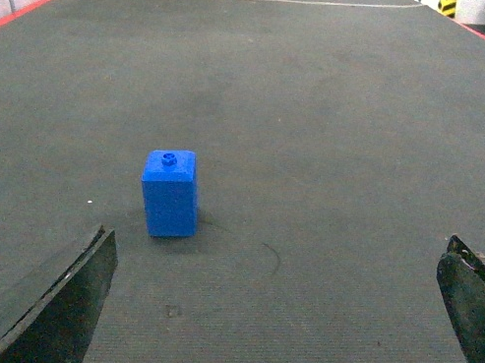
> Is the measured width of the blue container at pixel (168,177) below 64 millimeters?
yes
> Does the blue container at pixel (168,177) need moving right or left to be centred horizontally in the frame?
right
